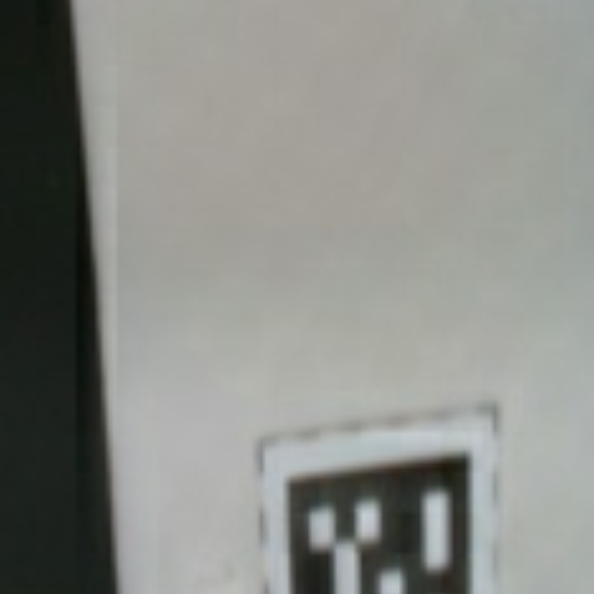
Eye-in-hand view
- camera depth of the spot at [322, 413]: 0.090 metres
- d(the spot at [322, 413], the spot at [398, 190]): 0.017 metres
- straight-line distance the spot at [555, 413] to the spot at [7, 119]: 0.201 metres
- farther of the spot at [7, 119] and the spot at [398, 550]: The spot at [7, 119]
